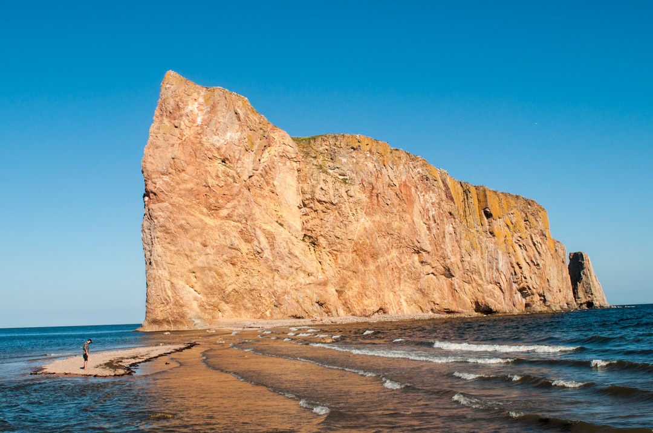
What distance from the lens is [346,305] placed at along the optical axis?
61.4 m

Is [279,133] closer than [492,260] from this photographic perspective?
Yes

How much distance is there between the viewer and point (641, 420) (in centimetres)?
938

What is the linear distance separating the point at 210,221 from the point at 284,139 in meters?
15.8

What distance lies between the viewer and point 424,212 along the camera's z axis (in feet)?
233

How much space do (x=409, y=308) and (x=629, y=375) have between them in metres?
52.3

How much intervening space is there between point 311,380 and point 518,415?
24.5ft

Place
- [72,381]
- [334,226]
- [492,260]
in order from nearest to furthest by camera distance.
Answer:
[72,381]
[334,226]
[492,260]

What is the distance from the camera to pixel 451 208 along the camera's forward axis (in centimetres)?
7438

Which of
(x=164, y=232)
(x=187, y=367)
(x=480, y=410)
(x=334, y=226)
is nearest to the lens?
(x=480, y=410)

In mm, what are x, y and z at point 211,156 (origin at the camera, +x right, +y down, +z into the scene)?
(-12840, -6708, 56125)

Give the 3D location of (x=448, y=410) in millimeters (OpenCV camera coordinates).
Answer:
(2632, 4206, 10820)

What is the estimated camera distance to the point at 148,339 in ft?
130

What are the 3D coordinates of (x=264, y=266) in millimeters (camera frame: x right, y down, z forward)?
(-6868, 5494, 55500)

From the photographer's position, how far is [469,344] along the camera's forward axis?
25938 mm

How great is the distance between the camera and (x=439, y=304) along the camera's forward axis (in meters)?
68.4

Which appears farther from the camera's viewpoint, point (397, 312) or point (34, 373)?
point (397, 312)

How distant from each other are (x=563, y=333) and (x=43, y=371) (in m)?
29.4

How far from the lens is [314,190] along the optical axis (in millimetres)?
62750

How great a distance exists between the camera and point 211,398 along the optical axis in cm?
1287

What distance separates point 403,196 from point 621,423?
2392 inches

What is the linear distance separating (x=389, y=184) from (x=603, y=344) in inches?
1784

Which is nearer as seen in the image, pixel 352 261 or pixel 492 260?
pixel 352 261
